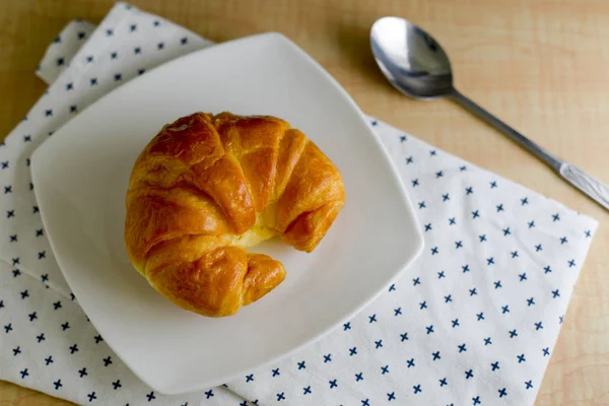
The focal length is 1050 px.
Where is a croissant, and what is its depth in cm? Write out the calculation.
Location: (224, 208)
Edge pixels: (133, 265), (318, 149)
Size in the image = √((318 - 133)² + (265 - 149)²) = 218 px
Actual size ≈ 10.7 cm
Depth = focal length × actual size / size in the image = 1050 × 10.7 / 218 = 51.5 cm
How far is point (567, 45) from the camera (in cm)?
62.8
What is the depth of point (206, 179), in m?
0.509
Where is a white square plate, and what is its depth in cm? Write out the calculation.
Location: (312, 277)
Edge pixels: (50, 238), (403, 189)
Size in the image = √((403 - 50)² + (238 - 189)²) = 356 px
Actual size ≈ 19.0 cm
Depth = focal length × actual size / size in the image = 1050 × 19.0 / 356 = 56.0 cm
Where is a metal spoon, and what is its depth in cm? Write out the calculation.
Location: (435, 82)
Edge pixels: (370, 29), (608, 202)
Size in the image = √((608 - 370)² + (202 - 29)²) = 294 px
Actual size ≈ 17.1 cm
Depth = focal length × actual size / size in the image = 1050 × 17.1 / 294 = 61.1 cm
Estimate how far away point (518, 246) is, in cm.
57.2
